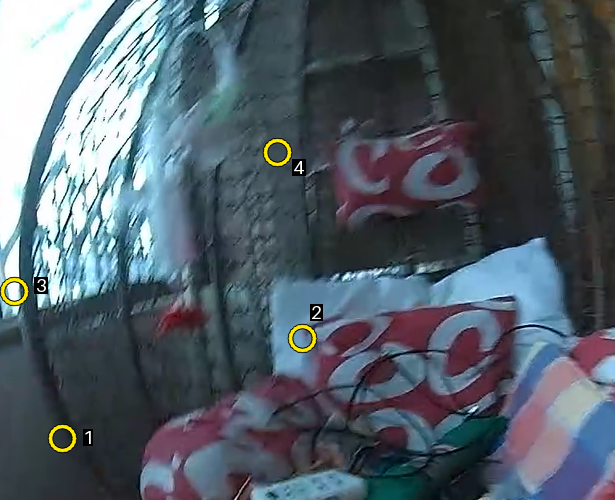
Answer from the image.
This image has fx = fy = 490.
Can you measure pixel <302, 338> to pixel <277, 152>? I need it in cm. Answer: I get 39.2 centimeters.
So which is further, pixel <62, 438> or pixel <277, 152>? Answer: That would be pixel <277, 152>.
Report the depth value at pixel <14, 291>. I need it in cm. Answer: About 85.0 centimeters.
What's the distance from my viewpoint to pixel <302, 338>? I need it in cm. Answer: Somewhere near 90.9 centimeters.
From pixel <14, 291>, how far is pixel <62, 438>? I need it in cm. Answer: I get 44.2 centimeters.
